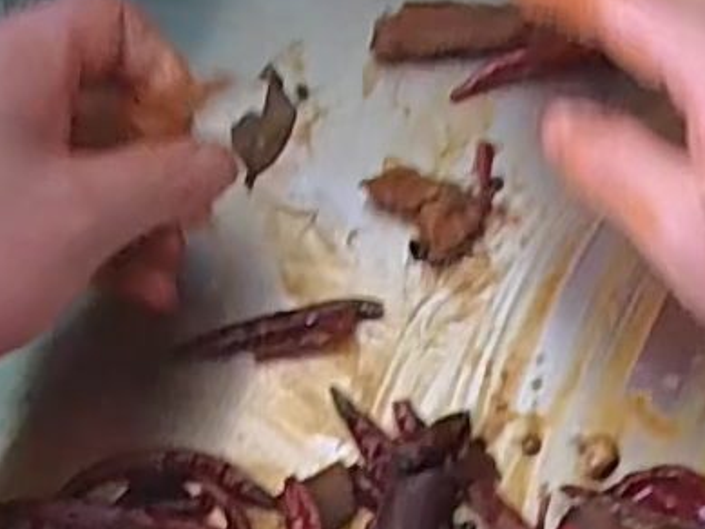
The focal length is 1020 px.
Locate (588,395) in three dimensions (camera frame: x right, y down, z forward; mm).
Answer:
(70, 39, 299)

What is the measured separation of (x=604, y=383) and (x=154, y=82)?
15.4 cm

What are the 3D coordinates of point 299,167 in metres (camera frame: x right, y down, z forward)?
(-0.017, -0.032, 0.337)

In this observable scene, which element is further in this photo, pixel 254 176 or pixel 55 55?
pixel 254 176

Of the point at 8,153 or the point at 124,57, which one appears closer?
the point at 8,153

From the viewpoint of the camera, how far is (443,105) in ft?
1.12

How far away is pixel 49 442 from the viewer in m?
0.35

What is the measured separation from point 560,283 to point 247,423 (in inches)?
4.14

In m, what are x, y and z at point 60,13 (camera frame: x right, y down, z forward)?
(-0.070, -0.061, 0.257)

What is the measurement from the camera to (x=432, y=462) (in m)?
0.28

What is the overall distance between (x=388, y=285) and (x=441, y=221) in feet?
0.08

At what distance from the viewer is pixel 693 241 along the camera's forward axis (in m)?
0.24

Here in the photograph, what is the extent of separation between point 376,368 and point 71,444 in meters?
0.12

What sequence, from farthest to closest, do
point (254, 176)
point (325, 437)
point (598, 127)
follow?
point (254, 176) → point (325, 437) → point (598, 127)

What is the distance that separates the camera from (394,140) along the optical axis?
13.27 inches

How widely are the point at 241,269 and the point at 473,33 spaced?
111 millimetres

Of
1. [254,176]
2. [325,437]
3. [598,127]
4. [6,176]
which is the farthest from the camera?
[254,176]

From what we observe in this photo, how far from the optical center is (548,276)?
31.6cm

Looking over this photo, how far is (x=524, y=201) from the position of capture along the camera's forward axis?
0.33 metres

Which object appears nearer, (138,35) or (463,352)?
(138,35)

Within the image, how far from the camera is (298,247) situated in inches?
12.78

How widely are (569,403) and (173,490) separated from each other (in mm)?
120

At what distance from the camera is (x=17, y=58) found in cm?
24.5
